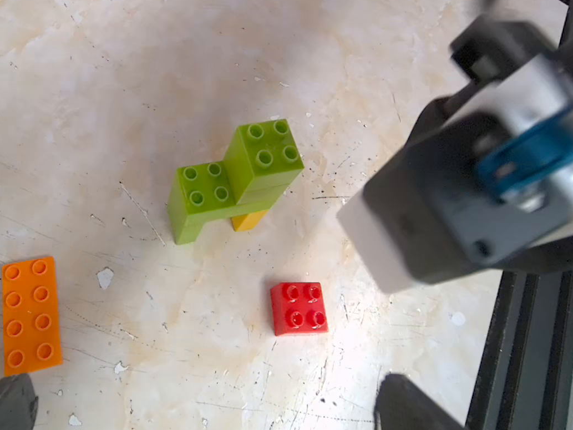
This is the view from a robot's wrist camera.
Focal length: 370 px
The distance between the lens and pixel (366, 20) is 447 millimetres.
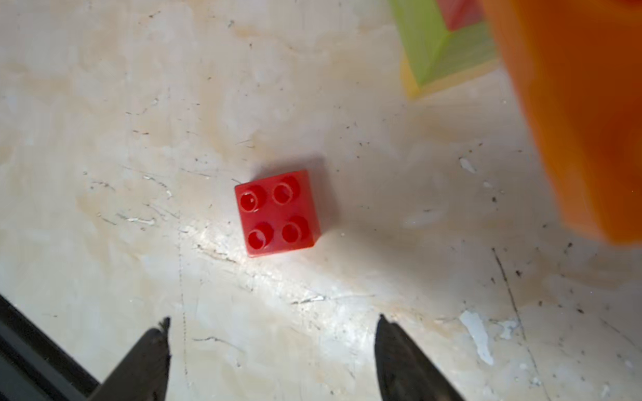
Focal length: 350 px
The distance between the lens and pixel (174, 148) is 182 millimetres.
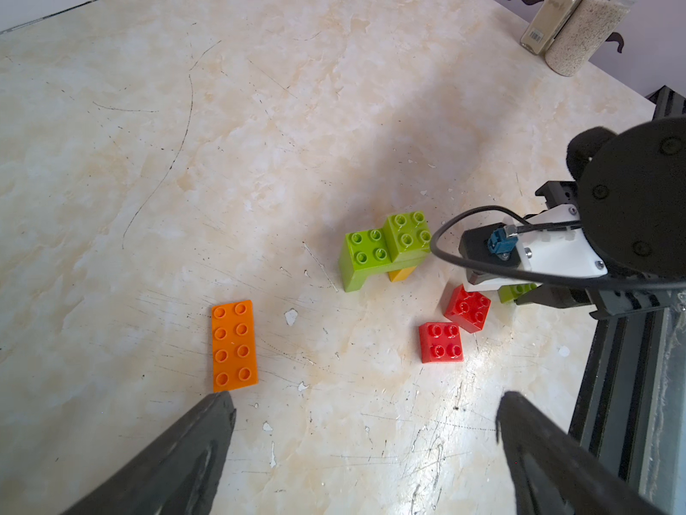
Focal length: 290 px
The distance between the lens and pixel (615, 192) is 127 millimetres.
